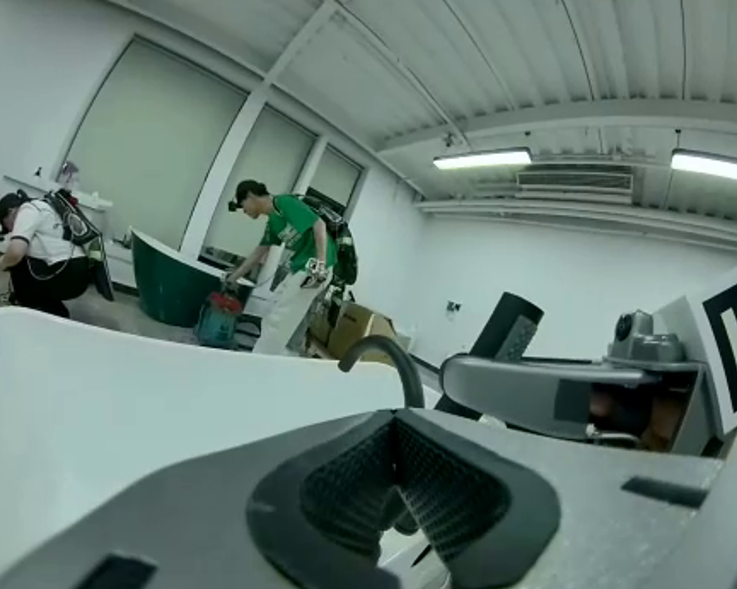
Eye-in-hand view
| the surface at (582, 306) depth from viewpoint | 2.49 m. |
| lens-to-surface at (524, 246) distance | 3.15 m. |
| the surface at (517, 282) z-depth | 3.14 m. |
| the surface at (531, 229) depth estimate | 3.11 m. |
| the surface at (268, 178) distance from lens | 2.95 m. |
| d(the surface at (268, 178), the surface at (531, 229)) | 3.55 m. |
